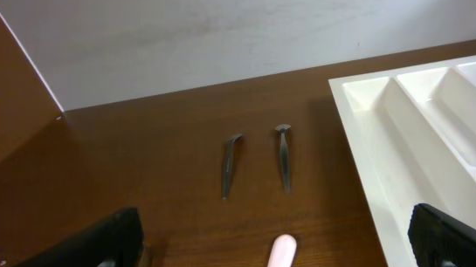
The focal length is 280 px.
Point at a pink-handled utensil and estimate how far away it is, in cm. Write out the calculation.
Pixel: (283, 250)
Endpoints: (270, 253), (292, 259)
Apparent size = √((292 − 270)² + (259 − 253)²) = 23 px
True size ≈ 2.0 cm
Depth = focal length × true size ÷ apparent size = 280 × 2.0 ÷ 23 = 24.3 cm
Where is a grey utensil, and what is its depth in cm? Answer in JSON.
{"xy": [227, 167], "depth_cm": 37.7}
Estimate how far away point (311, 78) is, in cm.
56.1
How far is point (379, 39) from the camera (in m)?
0.583
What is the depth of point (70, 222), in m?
0.348
